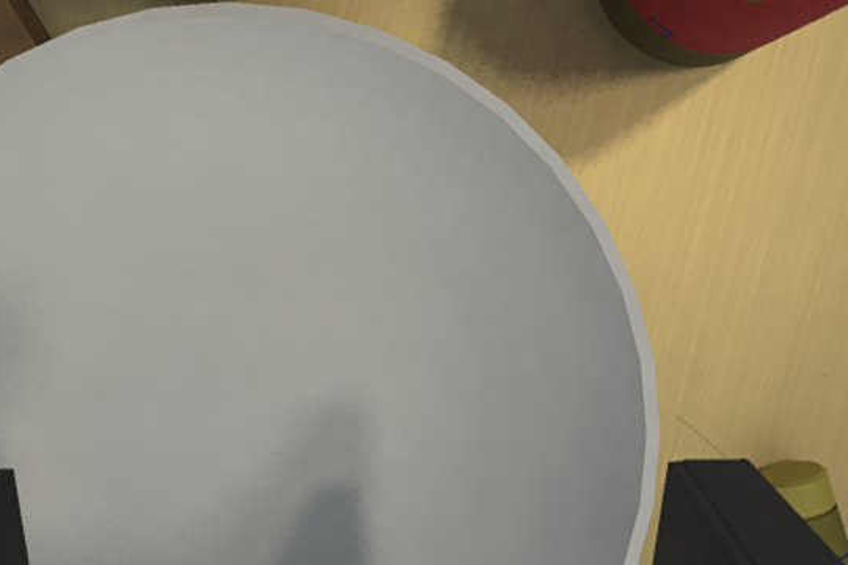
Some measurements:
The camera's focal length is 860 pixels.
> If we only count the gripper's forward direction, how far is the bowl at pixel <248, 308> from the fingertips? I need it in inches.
4.5 in.
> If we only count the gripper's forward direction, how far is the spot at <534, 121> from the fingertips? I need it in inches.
5.4 in.
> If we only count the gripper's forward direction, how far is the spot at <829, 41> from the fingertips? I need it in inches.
5.7 in.
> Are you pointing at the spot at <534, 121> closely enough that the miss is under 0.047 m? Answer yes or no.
No.
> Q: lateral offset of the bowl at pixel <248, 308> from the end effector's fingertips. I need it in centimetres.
Left by 2.3 cm.
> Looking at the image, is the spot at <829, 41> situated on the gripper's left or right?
Right.
